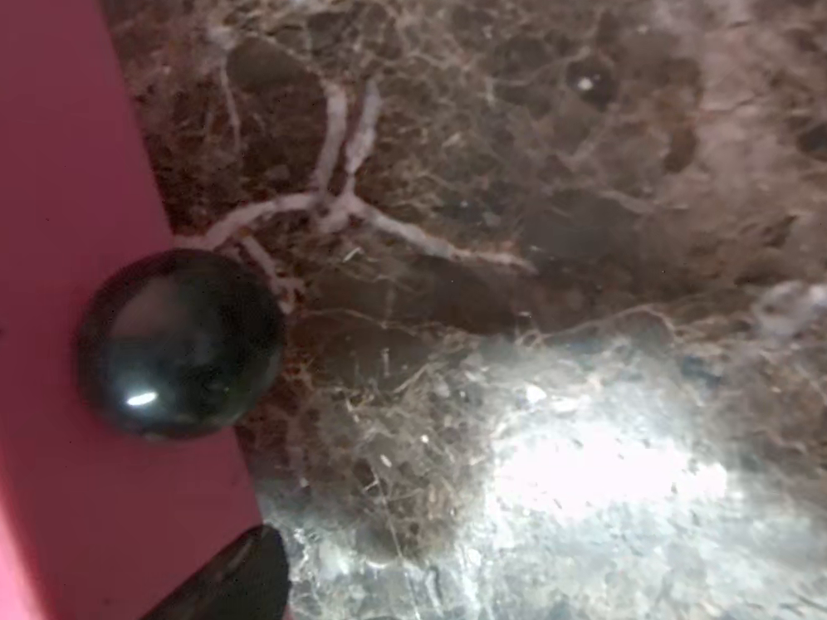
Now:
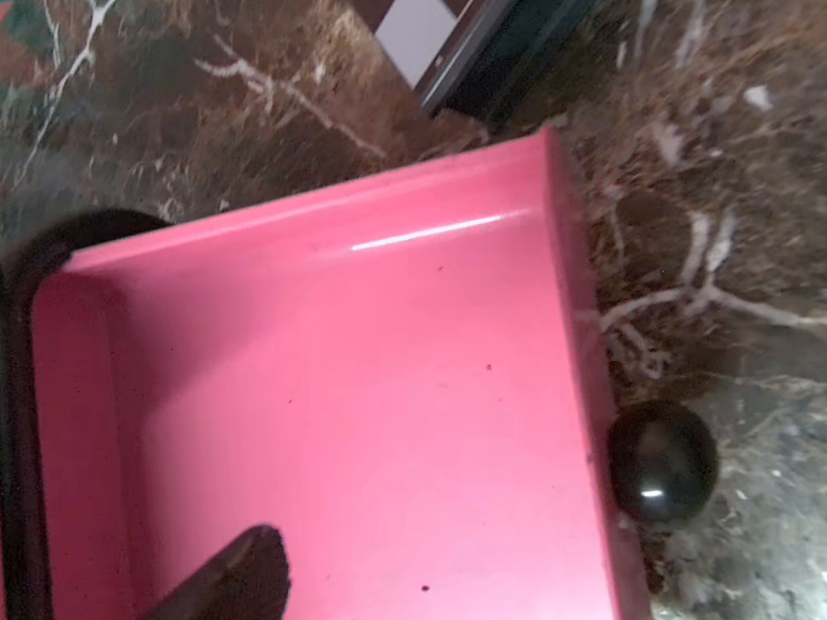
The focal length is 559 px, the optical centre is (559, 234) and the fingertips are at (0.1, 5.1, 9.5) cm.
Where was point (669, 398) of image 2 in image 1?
[300, 336]
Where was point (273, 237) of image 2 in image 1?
out of view
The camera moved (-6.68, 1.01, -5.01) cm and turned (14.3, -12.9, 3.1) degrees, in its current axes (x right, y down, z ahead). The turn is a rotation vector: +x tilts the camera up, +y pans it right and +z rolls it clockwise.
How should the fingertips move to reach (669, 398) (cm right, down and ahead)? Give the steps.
In image 1: (300, 336)
Lens distortion: small
Corrected for the turn = (300, 336) rotated by (-14.3, 12.9, -3.1) degrees = (436, 488)
Parallax in x = 436 - 669 = -233 px
Pixels from centre = 436 - 559 = -123 px
Depth = (focal length * move right - pixels from centre * move ahead) / parallax = (559 * (-6.68) - (-123) * (-5.01)) / (-233) = (-3734.12 - 616.23) / (-233) = -4350.35 / (-233) = 18.7 cm
Right of the camera ~ 3.7 cm
Down from the camera ~ 5.1 cm
Offset = (right, down, depth) - fingertips = (3.7, 5.1, 18.7) - (0.1, 5.1, 9.5) = (3.6, 0.0, 9.2) cm
Between the fingers? no
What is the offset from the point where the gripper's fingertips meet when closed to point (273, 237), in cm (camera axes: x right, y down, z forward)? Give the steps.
In image 1: out of view, so can't triangulate
Depth by eye ~ 17.9 cm
Right of the camera = (x - centre x) * depth / focal length = (273 - 559) * 17.9 / 559 = -9.2 cm
Down from the camera = (y - centre y) * depth / focal length = (237 - 234) * 17.9 / 559 = 0.1 cm
Offset = (right, down, depth) - fingertips = (-9.2, 0.1, 17.9) - (0.1, 5.1, 9.5) = (-9.3, -5.0, 8.4) cm
Between the fingers? no
